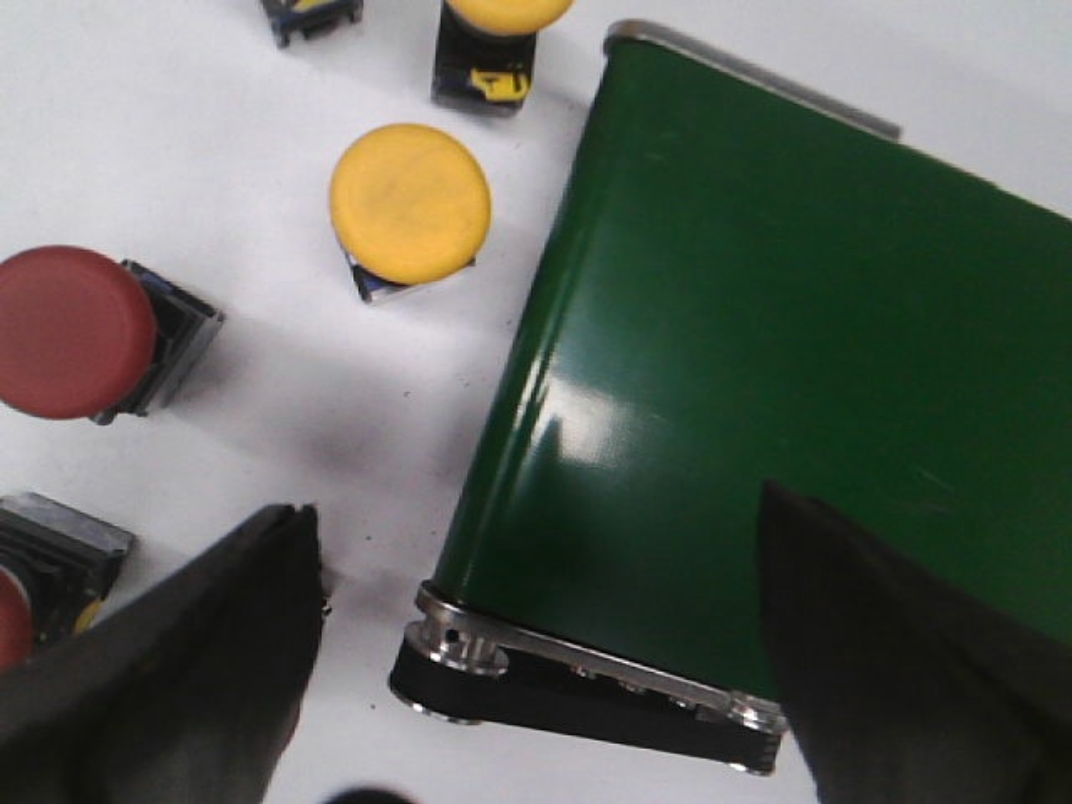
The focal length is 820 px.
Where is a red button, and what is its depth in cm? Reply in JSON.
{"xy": [76, 314], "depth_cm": 18.0}
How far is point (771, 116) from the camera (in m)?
0.216
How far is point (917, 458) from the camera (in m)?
0.222
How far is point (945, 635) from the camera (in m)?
0.077
